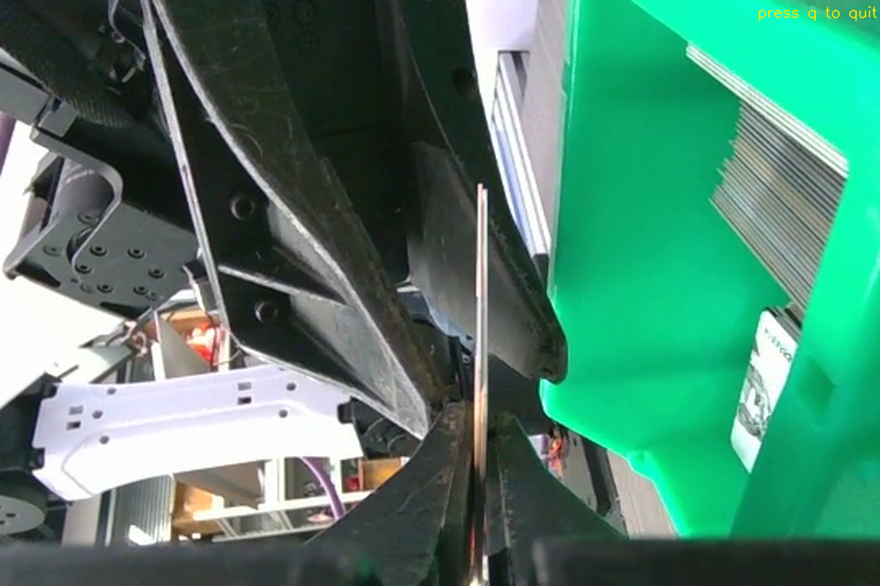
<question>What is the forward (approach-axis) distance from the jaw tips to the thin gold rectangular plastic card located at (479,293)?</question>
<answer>approx. 2.1 centimetres</answer>
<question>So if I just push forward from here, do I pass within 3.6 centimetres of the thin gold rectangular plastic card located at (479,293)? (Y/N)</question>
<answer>Y</answer>
